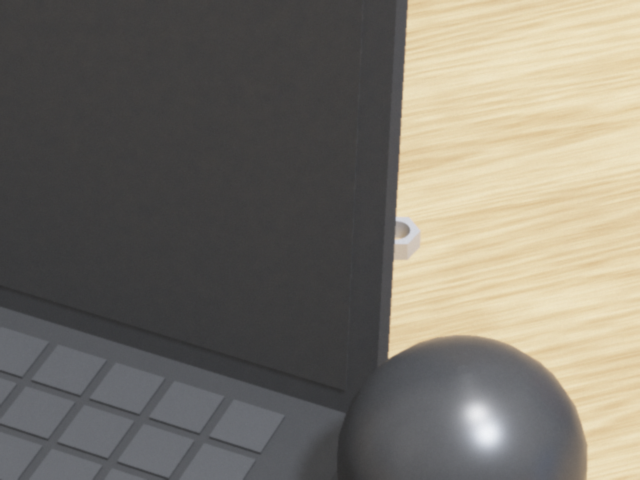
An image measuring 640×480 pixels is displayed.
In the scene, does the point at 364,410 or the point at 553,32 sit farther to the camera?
the point at 553,32

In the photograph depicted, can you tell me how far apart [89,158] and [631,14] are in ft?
0.813

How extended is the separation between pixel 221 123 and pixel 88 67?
0.041m

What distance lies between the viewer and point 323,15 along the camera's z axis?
68.7 cm

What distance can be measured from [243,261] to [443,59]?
0.599ft

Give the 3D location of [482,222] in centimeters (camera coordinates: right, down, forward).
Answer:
(5.1, -0.5, 83.6)

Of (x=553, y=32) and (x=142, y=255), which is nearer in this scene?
(x=142, y=255)

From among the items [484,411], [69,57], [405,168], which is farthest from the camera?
[405,168]

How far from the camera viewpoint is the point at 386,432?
687mm

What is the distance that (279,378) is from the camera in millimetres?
760

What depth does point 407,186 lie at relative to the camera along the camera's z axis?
33.48 inches

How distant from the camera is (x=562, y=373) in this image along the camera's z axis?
0.784 metres

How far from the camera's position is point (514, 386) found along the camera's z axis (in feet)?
2.260

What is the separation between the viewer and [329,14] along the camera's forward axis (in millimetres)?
686

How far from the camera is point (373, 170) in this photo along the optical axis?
0.707 metres

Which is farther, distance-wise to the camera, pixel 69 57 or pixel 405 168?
pixel 405 168

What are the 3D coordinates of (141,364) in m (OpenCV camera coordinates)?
(-0.052, 0.036, 0.773)

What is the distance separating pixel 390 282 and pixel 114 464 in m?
0.092

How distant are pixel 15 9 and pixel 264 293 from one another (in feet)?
0.342

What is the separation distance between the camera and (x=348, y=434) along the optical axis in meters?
0.701

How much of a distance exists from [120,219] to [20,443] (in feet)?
0.225

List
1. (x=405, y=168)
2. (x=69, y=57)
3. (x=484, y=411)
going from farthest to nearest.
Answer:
(x=405, y=168)
(x=69, y=57)
(x=484, y=411)

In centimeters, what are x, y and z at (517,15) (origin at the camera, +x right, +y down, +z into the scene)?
(6.8, -7.7, 91.8)
